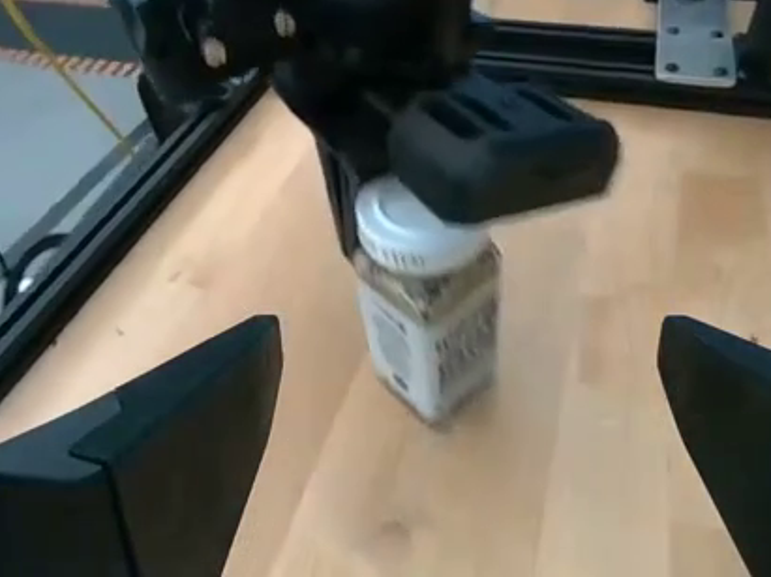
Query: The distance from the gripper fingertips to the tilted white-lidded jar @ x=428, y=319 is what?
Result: Roughly 10.4 centimetres.
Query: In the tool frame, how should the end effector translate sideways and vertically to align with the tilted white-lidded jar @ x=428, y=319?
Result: Left 0.5 centimetres, down 4.1 centimetres.
